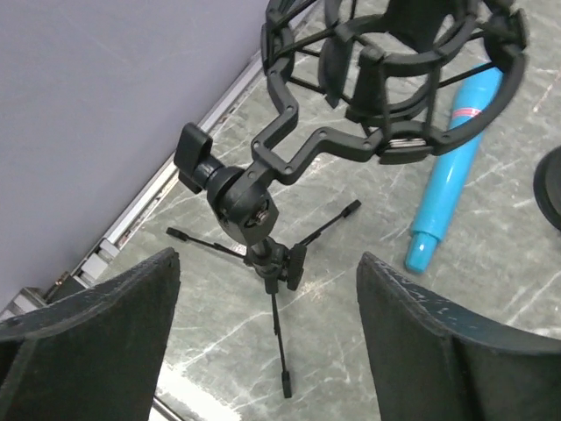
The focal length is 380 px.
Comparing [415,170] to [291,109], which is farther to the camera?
[415,170]

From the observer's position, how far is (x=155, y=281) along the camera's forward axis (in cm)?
12.0

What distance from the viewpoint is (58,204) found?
0.348 meters

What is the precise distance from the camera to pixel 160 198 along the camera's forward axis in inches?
16.31

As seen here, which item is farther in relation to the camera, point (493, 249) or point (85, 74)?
point (493, 249)

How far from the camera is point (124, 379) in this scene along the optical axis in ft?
0.320

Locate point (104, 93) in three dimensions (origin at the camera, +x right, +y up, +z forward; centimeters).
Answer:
(-14.7, 9.8, 31.6)

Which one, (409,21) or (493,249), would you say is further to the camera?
(493,249)

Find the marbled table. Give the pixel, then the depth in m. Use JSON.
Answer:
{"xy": [526, 263], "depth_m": 0.382}

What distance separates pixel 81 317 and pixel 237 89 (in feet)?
1.336

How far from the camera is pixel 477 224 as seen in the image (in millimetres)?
393

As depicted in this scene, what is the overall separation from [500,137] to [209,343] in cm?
38.3

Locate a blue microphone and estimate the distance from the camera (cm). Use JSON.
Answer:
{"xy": [443, 193], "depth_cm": 37.2}

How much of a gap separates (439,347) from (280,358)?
316mm

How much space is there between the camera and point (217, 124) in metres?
0.440

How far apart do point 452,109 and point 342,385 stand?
31.2 cm

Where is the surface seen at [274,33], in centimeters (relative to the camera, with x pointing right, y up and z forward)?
(-0.2, 6.5, 13.9)

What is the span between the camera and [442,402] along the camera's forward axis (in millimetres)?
70

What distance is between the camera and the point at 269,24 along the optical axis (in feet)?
0.452

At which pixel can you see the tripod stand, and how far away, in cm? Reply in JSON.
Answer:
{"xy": [247, 198], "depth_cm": 11.8}
